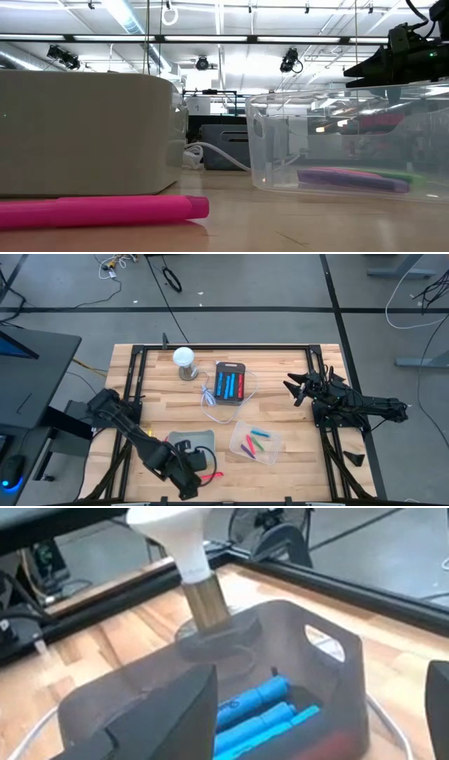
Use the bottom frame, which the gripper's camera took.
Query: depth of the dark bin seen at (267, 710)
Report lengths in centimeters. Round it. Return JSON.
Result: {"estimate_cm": 42}
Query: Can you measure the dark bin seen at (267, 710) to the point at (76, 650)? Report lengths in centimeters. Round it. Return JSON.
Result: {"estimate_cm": 37}
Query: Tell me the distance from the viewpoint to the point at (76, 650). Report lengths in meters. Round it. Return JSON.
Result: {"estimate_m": 0.70}
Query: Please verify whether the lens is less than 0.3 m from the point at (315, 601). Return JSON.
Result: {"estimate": false}
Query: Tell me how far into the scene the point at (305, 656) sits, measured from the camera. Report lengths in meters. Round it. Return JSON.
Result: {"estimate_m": 0.43}
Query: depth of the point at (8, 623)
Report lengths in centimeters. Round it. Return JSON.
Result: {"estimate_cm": 77}
